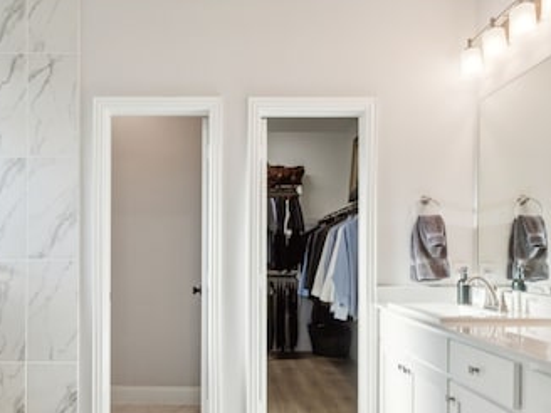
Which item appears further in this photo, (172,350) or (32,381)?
(172,350)

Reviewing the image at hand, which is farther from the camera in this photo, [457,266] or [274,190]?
[274,190]

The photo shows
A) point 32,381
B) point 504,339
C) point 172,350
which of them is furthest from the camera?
point 172,350

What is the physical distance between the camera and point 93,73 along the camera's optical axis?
2.87m

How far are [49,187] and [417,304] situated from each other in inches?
84.7

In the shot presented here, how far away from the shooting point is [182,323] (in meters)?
3.69

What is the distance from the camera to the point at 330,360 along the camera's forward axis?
16.4 feet

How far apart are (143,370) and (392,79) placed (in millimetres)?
2613

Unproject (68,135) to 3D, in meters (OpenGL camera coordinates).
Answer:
(-1.18, 0.40, -2.81)

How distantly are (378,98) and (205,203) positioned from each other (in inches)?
45.3

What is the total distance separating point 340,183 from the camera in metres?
5.36

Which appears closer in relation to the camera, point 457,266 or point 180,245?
point 457,266

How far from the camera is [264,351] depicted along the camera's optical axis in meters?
2.82

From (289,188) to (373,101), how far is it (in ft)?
7.23

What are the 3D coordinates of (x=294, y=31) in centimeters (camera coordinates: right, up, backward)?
(9, 98, -300)

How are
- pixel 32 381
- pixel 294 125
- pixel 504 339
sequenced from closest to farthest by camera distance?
pixel 504 339 < pixel 32 381 < pixel 294 125

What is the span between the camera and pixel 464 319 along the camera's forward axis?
2073 mm

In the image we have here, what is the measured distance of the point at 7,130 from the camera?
2785 millimetres

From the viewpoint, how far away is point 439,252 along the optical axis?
288 cm

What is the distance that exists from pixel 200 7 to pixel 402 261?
184cm

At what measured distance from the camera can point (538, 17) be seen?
2539mm

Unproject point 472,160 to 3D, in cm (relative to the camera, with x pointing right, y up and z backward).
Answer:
(111, 25, -304)

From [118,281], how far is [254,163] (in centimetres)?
154
